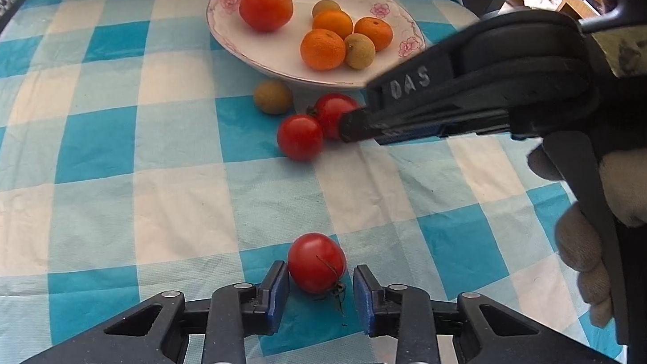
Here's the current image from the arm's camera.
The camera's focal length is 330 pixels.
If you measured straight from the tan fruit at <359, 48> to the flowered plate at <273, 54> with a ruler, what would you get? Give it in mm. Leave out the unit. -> 67
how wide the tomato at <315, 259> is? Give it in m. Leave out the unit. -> 0.03
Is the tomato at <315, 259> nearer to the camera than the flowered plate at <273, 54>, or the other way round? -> tomato
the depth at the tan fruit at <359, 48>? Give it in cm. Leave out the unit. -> 24
